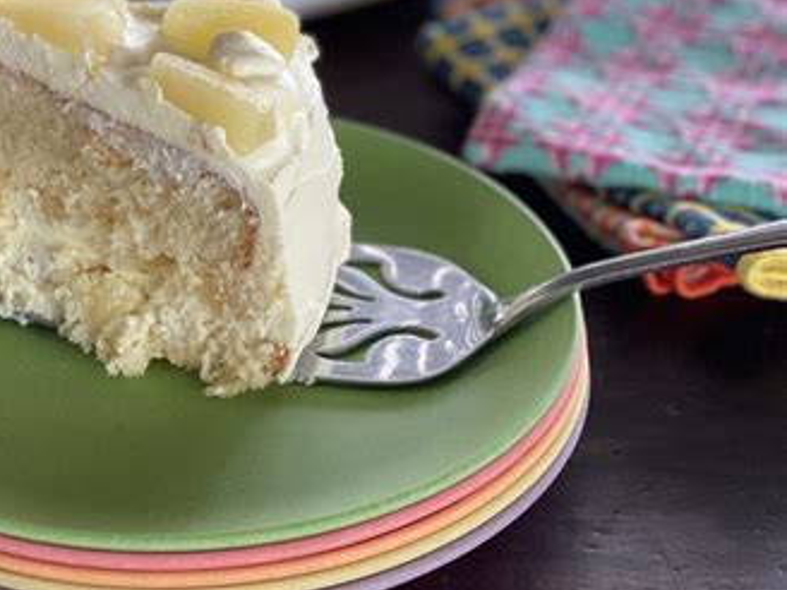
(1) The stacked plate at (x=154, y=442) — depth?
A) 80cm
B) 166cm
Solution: A)
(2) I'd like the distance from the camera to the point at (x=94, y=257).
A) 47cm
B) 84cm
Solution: B)
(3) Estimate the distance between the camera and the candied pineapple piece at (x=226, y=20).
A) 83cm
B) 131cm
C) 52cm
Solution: A)
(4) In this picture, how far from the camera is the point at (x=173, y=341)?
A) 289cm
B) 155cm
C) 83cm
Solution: C)
